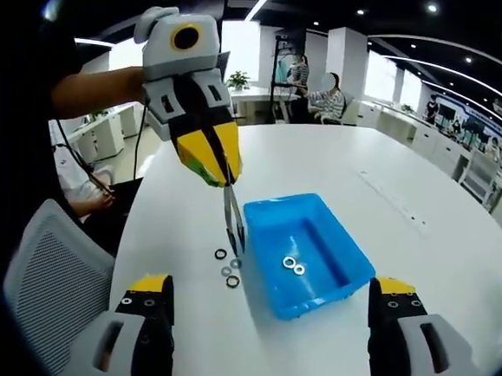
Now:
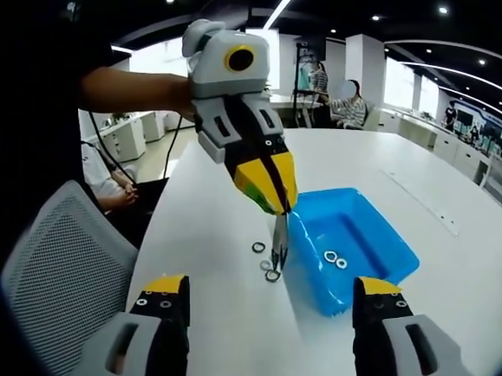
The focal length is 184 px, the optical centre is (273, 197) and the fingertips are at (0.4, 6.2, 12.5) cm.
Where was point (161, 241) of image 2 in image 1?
[135, 248]
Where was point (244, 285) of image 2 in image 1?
[208, 291]
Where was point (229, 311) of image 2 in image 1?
[195, 315]
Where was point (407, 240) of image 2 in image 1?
[363, 249]
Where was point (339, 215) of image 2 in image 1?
[302, 220]
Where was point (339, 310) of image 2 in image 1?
[295, 316]
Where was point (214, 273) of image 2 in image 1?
[182, 280]
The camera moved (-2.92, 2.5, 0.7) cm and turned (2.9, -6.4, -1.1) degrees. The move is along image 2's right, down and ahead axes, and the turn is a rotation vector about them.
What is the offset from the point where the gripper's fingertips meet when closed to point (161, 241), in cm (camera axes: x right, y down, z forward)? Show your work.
Match in image 1: (135, 248)
Lens distortion: too large to triangulate
Estimated depth: about 24.5 cm
Right of the camera: about -17.5 cm
Down from the camera: about 6.9 cm
Offset = (right, down, depth) - fingertips = (-17.5, 6.9, 24.5) - (0.4, 6.2, 12.5) = (-17.9, 0.7, 12.0) cm
Would the fingertips close on that exact spot? no
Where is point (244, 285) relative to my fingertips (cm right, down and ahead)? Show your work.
Match in image 1: (208, 291)
Lens distortion: too large to triangulate
Estimated depth: about 19.6 cm
Right of the camera: about -3.3 cm
Down from the camera: about 10.3 cm
Offset = (right, down, depth) - fingertips = (-3.3, 10.3, 19.6) - (0.4, 6.2, 12.5) = (-3.7, 4.1, 7.1) cm
Would the fingertips close on that exact spot? no
